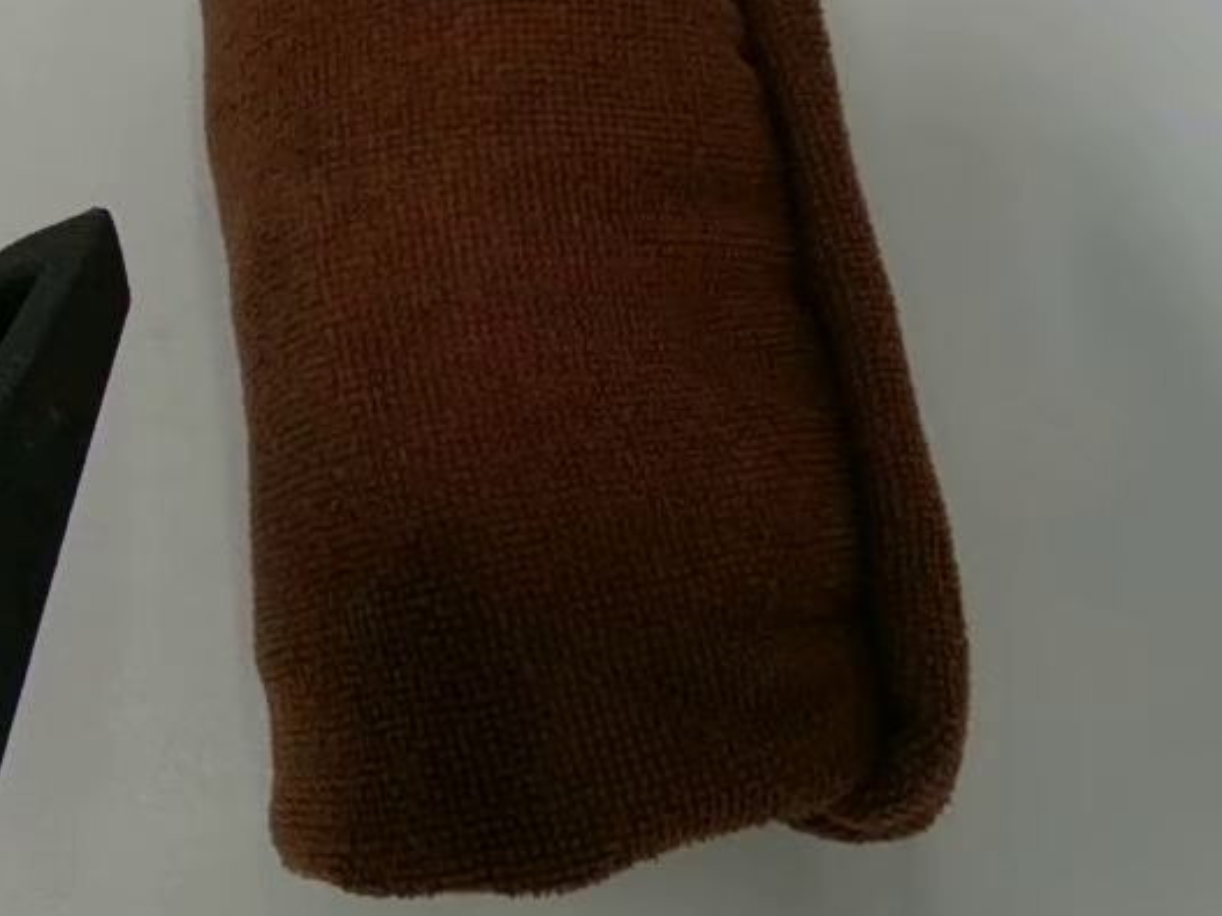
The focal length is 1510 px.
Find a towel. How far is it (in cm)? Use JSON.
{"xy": [555, 339], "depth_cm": 15.7}
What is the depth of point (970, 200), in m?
0.235
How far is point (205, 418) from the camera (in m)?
0.208
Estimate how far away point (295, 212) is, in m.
0.166
